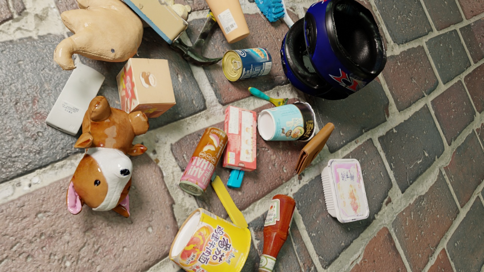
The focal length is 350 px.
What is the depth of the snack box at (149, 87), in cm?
68.7
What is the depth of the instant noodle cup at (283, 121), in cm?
89.1
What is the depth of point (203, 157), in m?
0.718
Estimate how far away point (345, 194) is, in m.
0.953
